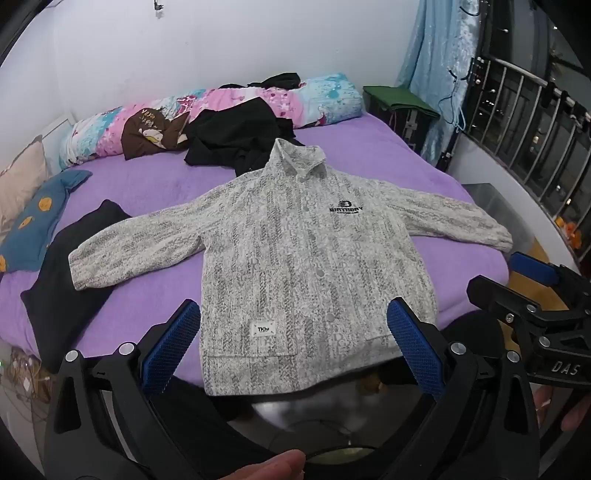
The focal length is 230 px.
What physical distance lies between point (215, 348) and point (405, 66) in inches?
73.86

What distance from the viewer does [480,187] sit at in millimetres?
786

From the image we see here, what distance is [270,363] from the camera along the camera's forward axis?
0.390 m

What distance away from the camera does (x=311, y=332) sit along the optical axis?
414 millimetres

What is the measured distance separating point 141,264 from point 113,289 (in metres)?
0.116

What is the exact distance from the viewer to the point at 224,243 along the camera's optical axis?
0.549 meters

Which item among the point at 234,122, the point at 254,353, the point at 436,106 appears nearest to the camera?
the point at 254,353

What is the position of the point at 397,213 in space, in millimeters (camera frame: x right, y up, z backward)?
(294, 76, -589)

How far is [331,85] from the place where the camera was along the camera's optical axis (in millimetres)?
1028

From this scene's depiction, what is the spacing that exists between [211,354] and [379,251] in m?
0.446

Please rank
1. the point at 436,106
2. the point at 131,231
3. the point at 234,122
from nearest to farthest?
the point at 131,231, the point at 234,122, the point at 436,106

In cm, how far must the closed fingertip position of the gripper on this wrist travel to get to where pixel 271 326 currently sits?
33.0

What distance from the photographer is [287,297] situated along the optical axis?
467 mm

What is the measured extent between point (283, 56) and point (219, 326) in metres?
1.496

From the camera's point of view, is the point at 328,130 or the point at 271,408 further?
the point at 328,130

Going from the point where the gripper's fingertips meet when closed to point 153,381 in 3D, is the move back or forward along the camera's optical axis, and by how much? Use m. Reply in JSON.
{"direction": "back", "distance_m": 0.068}

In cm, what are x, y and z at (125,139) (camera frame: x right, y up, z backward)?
(-85.8, 52.5, -85.7)

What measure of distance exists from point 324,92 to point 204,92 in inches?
27.37

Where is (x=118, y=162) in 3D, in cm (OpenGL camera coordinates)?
(-92.2, 41.5, -89.8)

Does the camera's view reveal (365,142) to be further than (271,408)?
Yes

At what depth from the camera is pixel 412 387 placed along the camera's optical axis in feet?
2.229

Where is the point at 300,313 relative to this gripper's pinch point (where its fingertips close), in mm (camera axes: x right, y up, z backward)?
(18, -109, -308)

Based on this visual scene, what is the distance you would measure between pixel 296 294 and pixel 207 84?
141.0 centimetres

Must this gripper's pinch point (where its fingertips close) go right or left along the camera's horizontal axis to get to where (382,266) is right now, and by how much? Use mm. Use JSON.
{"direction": "right", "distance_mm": 213}

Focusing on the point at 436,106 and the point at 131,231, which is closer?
the point at 131,231

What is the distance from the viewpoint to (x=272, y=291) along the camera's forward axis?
0.474 meters

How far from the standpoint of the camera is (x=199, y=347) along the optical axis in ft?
1.279
